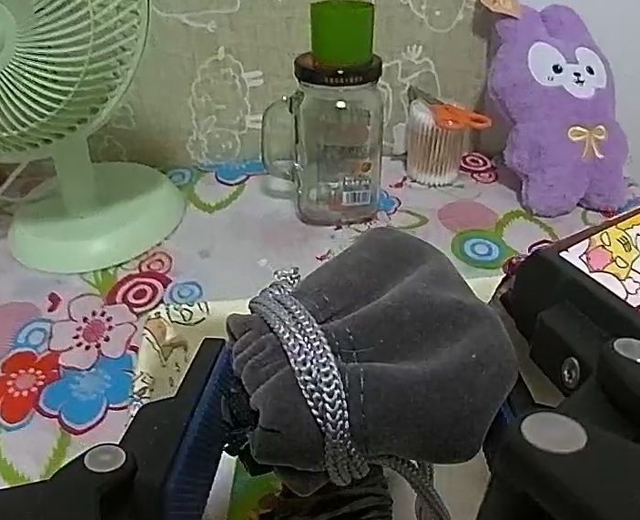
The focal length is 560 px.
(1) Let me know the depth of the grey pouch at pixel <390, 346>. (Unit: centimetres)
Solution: about 10 cm
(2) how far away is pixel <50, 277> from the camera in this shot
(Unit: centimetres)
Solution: about 42 cm
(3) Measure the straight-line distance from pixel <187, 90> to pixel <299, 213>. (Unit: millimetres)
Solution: about 185 mm
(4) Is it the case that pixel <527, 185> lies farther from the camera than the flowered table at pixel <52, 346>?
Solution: yes
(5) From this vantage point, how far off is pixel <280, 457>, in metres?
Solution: about 0.09 m
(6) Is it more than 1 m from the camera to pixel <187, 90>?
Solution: no
